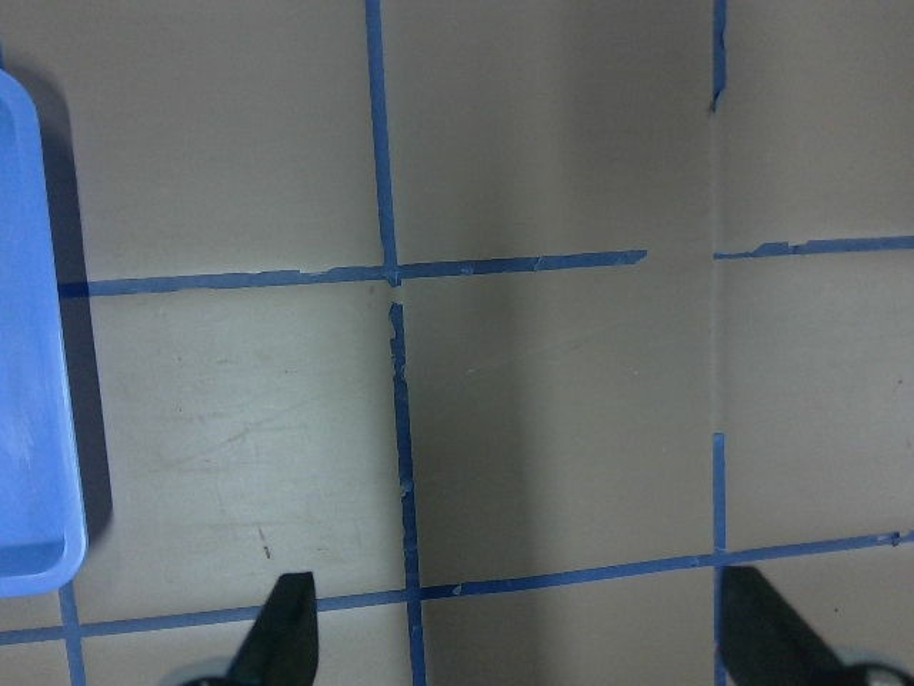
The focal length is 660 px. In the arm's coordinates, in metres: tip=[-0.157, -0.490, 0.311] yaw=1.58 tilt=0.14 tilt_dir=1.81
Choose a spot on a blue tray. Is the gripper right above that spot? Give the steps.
Blue tray: at (43, 518)
Going straight down, the gripper lands at: (423, 391)
Offset right in the image ≈ -0.261 m
Offset up in the image ≈ -0.077 m
Image right, in the arm's axes = (cos(yaw), sin(yaw)) = (cos(1.58), sin(1.58)) = (-0.009, 1.000)
Image up, in the arm's axes = (-sin(yaw), cos(yaw)) = (-1.000, -0.009)
Move = offset right × image right + offset up × image up = -0.261 × (-0.009, 1.000) + (-0.077) × (-1.000, -0.009) = (0.079, -0.260) m
Target = tip + move = (-0.157, -0.490) + (0.079, -0.260) = (-0.078, -0.750) m
Distance to move = √(0.079² + (-0.260)²) = 0.272 m
Lined up (within 0.02 m)? 0.272 ≥ 0.02, so no
